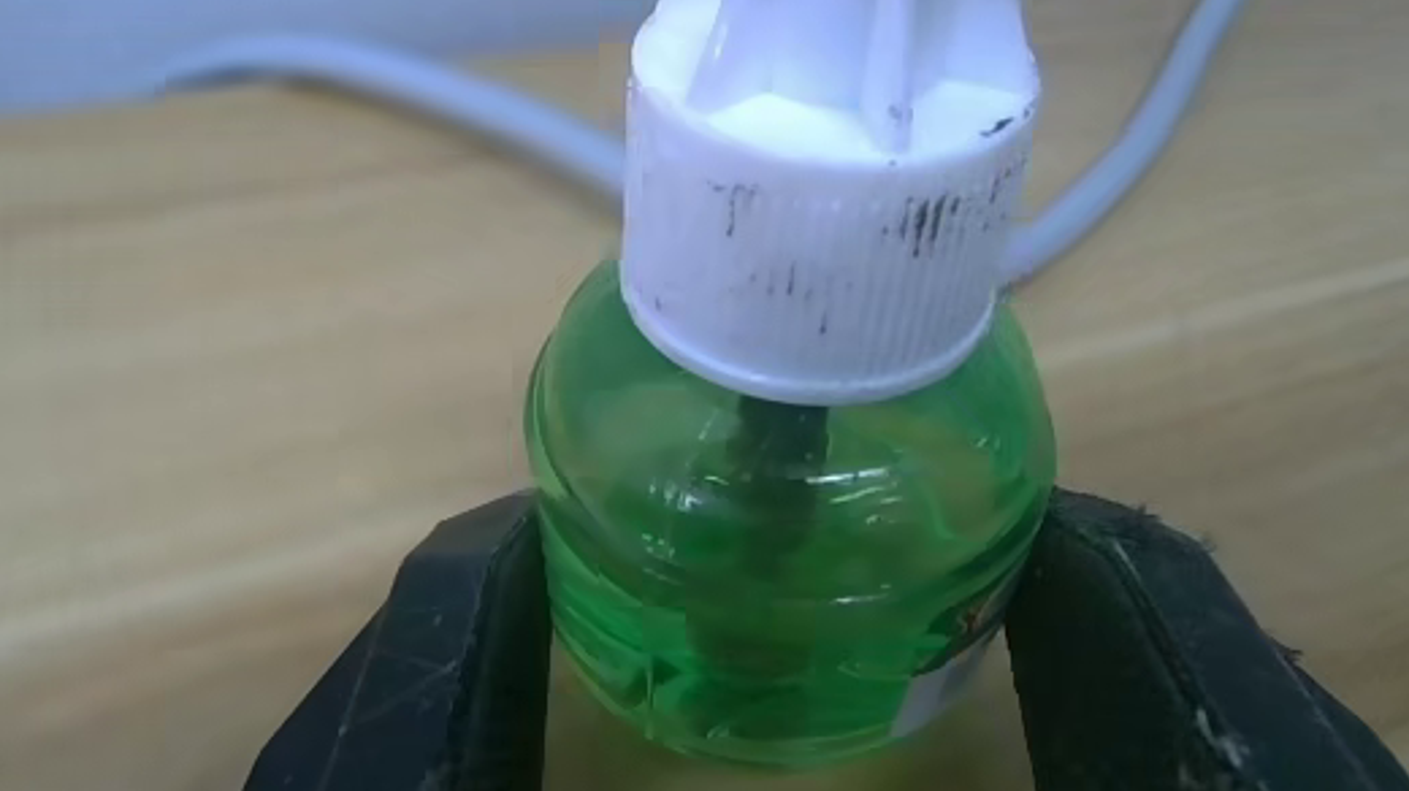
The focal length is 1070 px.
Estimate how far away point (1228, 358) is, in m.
0.15
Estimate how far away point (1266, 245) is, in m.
0.17
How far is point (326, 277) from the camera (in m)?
0.15
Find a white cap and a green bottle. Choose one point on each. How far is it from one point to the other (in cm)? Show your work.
White cap: at (833, 66), depth ≈ 6.1 cm
Green bottle: at (789, 432), depth ≈ 7.2 cm
Gap in the image plane ≈ 2.1 cm
Depth gap = 7.2 - 6.1 = 1.1 cm
Straight-line distance = sqrt(gap in the image plane^2 + depth gap^2) = sqrt(2.1^2 + 1.1^2) = 2.4 cm
